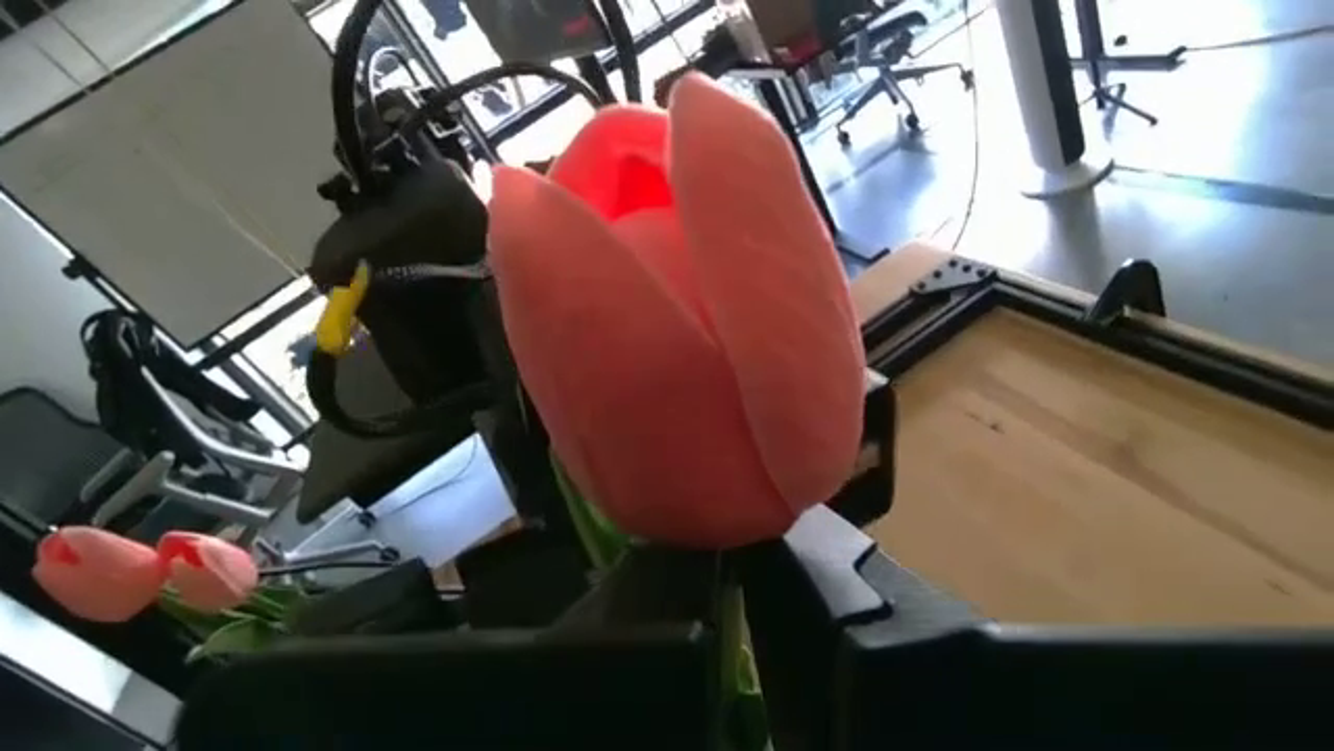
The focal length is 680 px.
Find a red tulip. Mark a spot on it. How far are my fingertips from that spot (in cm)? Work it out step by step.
Where the fingertips would meet: pixel (745, 491), depth ~ 10.9 cm
Red tulip: pixel (211, 566), depth ~ 29.9 cm
Ahead = object depth - fingertip depth = 29.9 - 10.9 = 19.0 cm
Right of the fingertips ~ -21.9 cm
Down from the fingertips ~ 6.6 cm
Distance = sqrt(ahead**2 + right**2 + down**2) = sqrt(19.0**2 + (-21.9)**2 + 6.6**2) = 29.7 cm
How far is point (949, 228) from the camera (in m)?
2.425
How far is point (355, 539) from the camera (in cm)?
265.5
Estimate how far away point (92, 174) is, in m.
2.435
